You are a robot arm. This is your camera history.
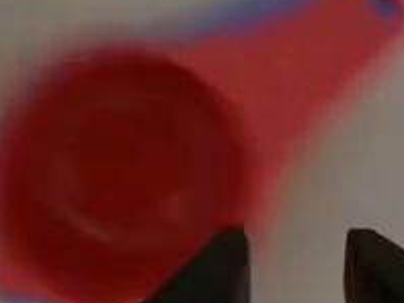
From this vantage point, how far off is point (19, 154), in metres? 0.234
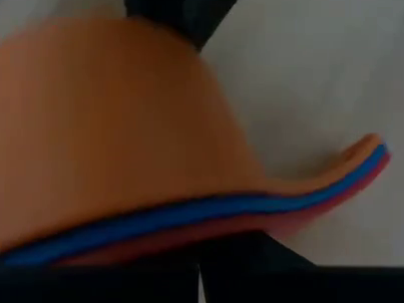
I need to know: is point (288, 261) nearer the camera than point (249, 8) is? Yes.
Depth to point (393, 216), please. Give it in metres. 0.146
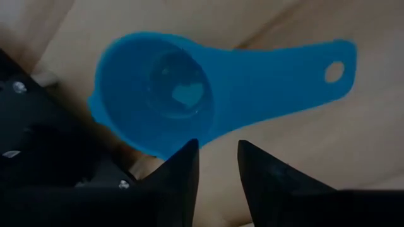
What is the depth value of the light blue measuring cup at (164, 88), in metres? 0.139
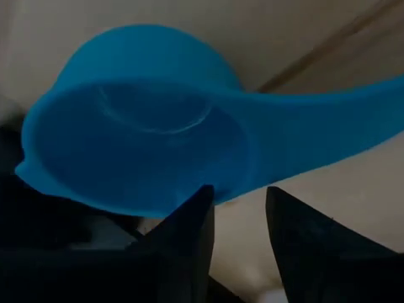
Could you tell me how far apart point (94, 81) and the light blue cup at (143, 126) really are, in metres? 0.051
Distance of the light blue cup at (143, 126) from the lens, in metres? 0.130
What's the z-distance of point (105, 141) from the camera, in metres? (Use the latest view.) 0.121
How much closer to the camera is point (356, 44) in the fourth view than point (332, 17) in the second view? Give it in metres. 0.061
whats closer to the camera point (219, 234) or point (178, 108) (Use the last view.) point (178, 108)
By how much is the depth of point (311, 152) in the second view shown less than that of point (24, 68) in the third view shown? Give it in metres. 0.028
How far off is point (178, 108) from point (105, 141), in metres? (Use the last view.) 0.035
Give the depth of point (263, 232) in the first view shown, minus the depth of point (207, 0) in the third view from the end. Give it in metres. 0.167
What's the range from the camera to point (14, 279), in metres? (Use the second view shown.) 0.033
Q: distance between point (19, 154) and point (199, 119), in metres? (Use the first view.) 0.064
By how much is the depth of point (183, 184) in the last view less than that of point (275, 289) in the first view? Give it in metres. 0.134
